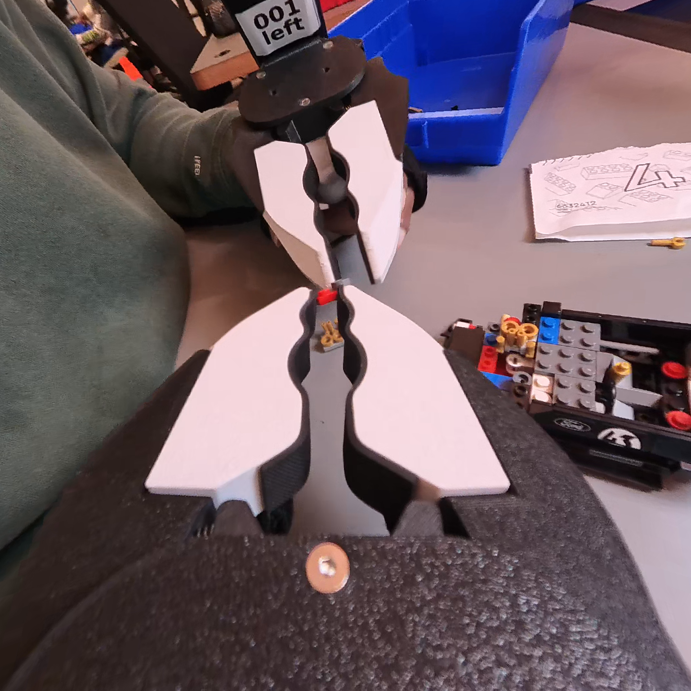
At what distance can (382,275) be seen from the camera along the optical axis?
15.2cm

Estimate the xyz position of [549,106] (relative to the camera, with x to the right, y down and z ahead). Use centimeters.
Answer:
(19.9, -23.6, 34.6)

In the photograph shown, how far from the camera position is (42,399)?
0.587ft

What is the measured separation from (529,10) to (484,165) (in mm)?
270

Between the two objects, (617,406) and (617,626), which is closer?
(617,626)

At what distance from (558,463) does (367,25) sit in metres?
0.524

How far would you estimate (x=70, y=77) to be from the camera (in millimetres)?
281

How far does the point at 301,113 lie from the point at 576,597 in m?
0.203

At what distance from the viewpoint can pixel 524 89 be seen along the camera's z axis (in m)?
0.288

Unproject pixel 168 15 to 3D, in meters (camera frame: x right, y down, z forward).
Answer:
(-0.504, -0.940, 0.922)

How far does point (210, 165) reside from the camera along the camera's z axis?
1.068 ft

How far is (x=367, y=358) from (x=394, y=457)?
2.9 centimetres

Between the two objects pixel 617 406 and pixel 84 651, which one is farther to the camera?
pixel 617 406

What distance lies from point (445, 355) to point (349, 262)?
199mm

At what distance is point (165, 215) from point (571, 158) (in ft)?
1.142

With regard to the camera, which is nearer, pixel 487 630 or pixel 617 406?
pixel 487 630

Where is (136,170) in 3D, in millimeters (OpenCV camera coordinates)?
(-222, -187, 356)

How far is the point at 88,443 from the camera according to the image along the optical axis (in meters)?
0.192

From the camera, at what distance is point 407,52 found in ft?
1.546

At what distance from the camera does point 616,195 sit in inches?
9.63

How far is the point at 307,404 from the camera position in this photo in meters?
0.082
